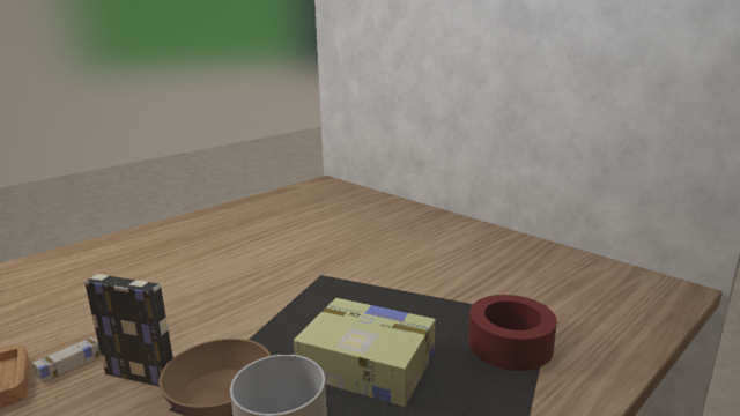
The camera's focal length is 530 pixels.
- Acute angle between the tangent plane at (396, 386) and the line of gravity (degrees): 0
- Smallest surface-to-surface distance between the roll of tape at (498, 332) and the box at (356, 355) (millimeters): 51
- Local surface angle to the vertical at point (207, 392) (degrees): 90
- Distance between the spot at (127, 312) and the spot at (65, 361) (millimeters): 142
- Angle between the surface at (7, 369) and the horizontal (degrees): 0
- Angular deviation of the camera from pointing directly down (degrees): 70
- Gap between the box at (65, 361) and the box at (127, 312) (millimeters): 37
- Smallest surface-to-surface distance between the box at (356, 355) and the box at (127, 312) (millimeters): 154
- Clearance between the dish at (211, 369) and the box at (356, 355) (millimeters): 29
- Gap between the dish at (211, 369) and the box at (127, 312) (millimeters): 8
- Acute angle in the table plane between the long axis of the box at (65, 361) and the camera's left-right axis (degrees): 49
